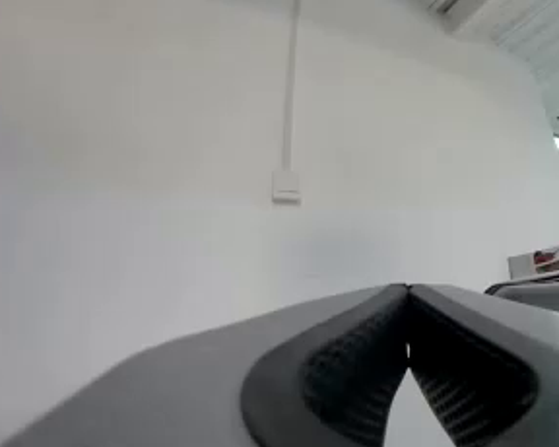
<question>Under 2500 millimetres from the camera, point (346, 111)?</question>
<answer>Yes</answer>
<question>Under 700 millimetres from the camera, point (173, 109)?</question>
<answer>No</answer>
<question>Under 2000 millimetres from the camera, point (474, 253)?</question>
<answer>Yes</answer>
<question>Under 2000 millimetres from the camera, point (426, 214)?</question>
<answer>Yes</answer>
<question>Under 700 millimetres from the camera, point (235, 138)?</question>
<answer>No</answer>
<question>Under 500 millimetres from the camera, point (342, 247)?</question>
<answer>No</answer>
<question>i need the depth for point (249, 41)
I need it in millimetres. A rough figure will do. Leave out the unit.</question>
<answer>1029</answer>
